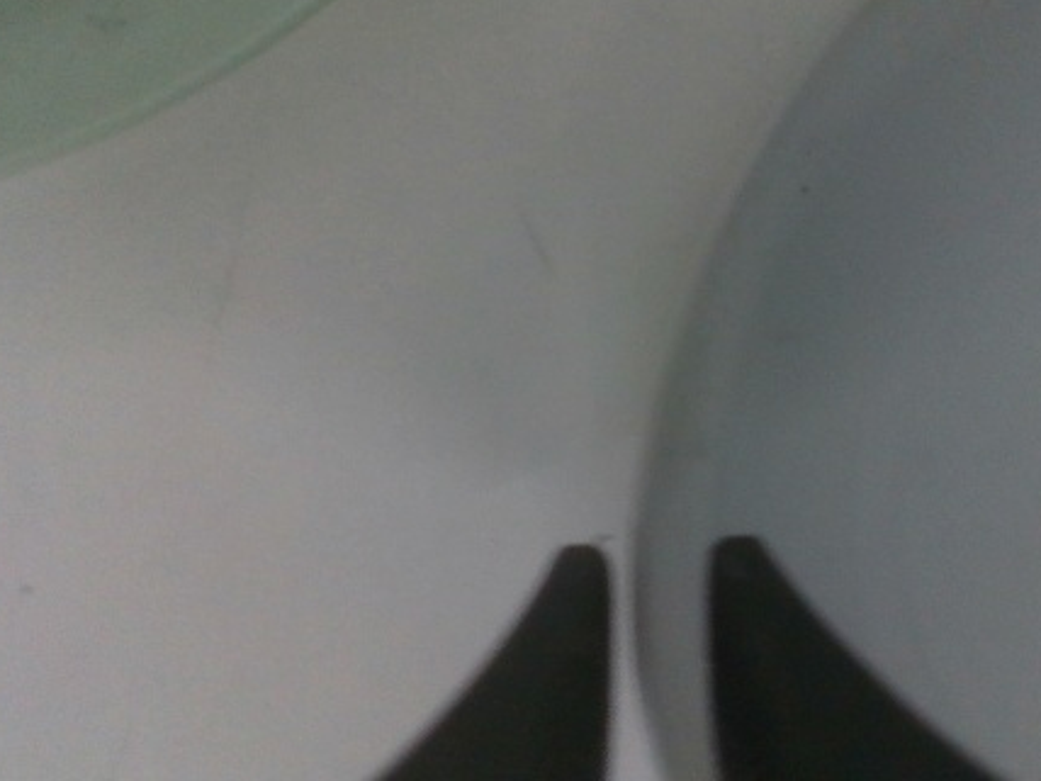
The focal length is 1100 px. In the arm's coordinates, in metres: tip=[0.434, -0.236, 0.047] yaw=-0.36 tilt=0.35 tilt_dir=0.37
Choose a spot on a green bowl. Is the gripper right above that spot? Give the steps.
Green bowl: pixel (49, 13)
Where the gripper would land: (619, 541)
Error right in the image ≈ -0.059 m
Error up in the image ≈ 0.066 m
Image right, in the arm's axes = (cos(yaw), sin(yaw)) = (cos(-0.36), sin(-0.36)) = (0.936, -0.352)
Image up, in the arm's axes = (-sin(yaw), cos(yaw)) = (0.352, 0.936)
Move = error right × image right + error up × image up = -0.059 × (0.936, -0.352) + 0.066 × (0.352, 0.936) = (-0.032, 0.083) m
Goal = tip + move = (0.434, -0.236) + (-0.032, 0.083) = (0.402, -0.153) m
Length of the move = √((-0.032)² + 0.083²) = 0.089 m
Lined up (within 0.02 m)? 0.089 ≥ 0.02, so no
